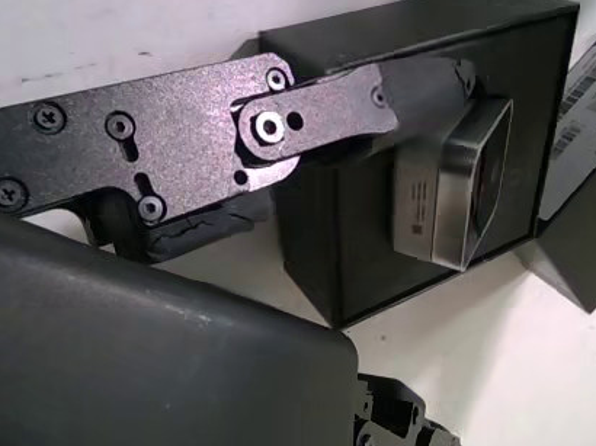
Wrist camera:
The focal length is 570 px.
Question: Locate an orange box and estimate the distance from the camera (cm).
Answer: can't see any orange box

